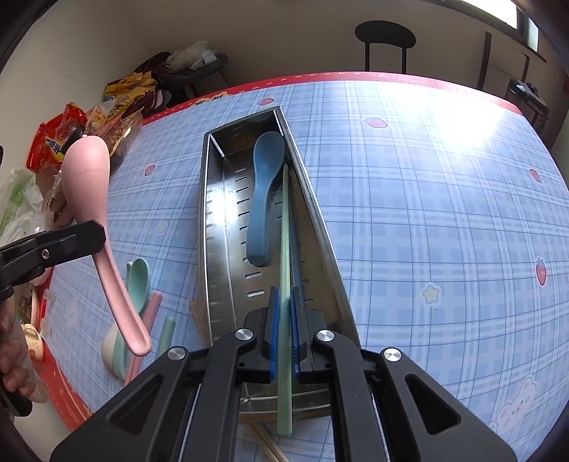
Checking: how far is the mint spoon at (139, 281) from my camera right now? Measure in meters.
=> 0.193 m.
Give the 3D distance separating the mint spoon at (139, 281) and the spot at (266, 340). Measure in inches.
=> 7.4 in.
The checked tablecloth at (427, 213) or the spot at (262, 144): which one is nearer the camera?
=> The checked tablecloth at (427, 213).
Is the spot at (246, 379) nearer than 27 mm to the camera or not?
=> No.
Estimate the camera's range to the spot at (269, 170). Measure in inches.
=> 8.4 in.
